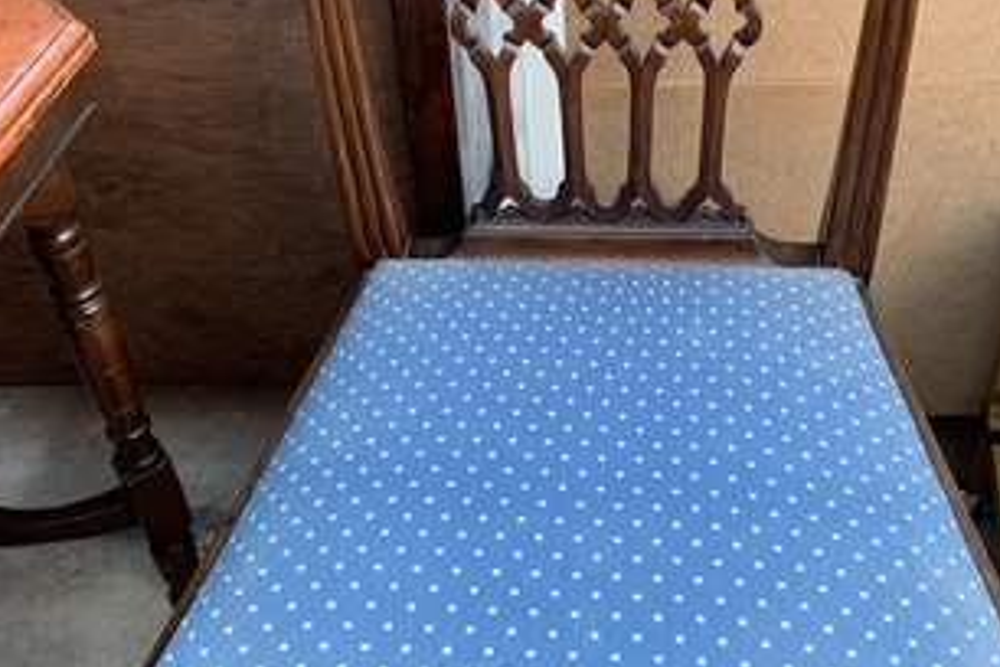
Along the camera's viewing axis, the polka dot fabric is 926 mm out.
